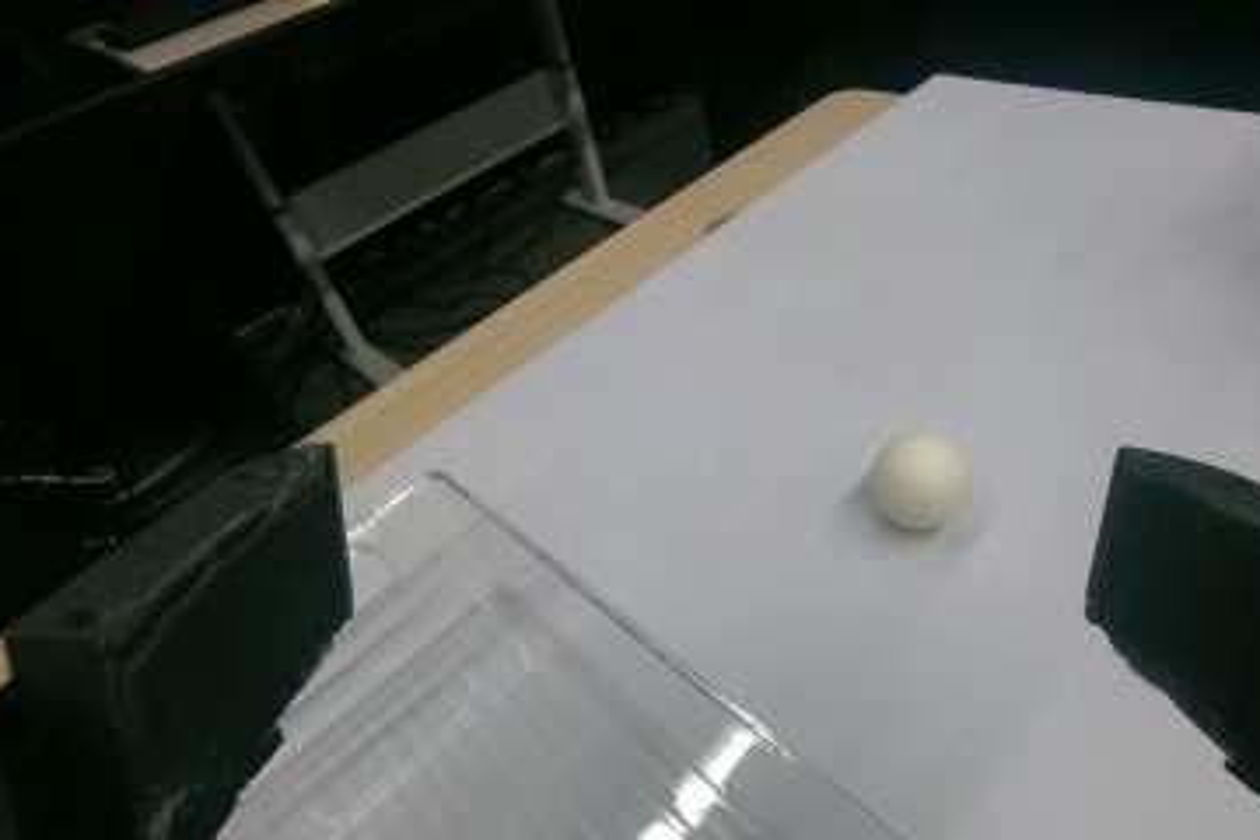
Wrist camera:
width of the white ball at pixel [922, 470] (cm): 3.7
